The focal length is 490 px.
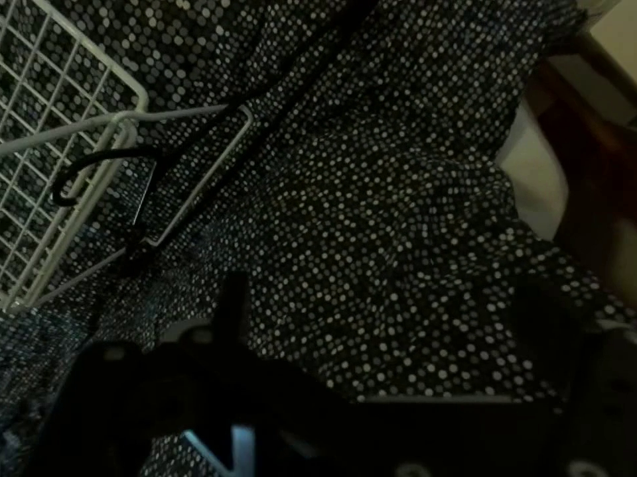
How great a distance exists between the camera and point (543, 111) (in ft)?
2.119

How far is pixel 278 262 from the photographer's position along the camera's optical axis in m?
0.384

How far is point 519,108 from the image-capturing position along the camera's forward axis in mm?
459

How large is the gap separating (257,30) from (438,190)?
0.236 metres

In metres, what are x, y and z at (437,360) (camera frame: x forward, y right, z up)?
(0.294, 0.070, -0.073)

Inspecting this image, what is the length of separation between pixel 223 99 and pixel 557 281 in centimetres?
35.1

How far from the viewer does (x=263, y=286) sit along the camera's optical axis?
38.3cm

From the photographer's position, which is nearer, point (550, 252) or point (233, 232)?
point (550, 252)

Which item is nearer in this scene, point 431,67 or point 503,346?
point 503,346

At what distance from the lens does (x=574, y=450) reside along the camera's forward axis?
0.076 metres

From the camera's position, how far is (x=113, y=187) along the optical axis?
1.809ft

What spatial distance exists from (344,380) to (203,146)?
31.5 centimetres

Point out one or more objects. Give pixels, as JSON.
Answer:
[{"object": "black hanger", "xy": [166, 158]}]

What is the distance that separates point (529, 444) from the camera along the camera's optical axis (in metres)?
0.088

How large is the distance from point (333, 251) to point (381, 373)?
0.102 metres

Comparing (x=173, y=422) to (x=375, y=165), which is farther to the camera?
(x=375, y=165)

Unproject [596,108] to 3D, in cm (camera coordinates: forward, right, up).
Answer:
(63.3, 34.5, 16.2)

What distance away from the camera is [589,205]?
564mm
